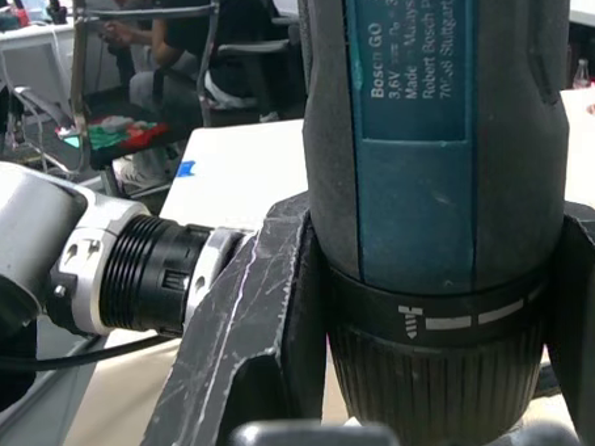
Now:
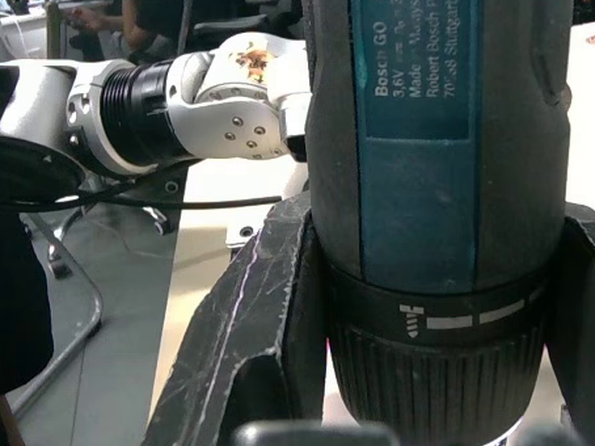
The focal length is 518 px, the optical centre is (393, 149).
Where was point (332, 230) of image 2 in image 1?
on the gripper
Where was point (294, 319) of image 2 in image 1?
on the gripper
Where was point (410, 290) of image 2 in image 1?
on the gripper
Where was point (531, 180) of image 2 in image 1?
on the gripper
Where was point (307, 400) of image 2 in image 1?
on the gripper
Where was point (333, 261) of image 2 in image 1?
on the gripper
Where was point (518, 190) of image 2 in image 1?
on the gripper
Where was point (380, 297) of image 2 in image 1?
on the gripper
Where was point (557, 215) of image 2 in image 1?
on the gripper
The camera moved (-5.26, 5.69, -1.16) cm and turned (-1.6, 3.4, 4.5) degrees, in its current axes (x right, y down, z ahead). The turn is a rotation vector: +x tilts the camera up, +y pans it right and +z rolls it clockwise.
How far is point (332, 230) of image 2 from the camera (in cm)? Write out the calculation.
Match in image 1: it moves with the camera, so can't triangulate
Depth ≈ 7.1 cm
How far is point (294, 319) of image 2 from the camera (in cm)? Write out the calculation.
Match in image 1: it moves with the camera, so can't triangulate
Depth ≈ 6.0 cm
